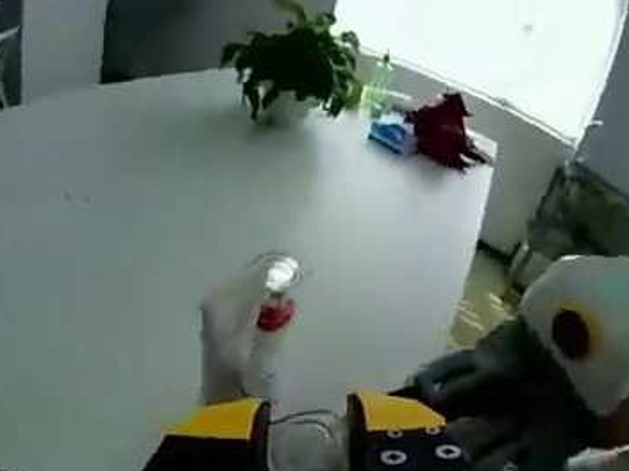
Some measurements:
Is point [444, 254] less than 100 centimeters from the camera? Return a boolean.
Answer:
True
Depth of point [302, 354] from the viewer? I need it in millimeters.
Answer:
433 millimeters
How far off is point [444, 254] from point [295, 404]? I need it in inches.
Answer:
17.5 inches
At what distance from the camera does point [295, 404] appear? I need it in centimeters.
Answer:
37.5 centimeters
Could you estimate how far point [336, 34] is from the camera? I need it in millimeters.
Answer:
961 millimeters
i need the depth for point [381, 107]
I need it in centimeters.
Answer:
146.8 centimeters
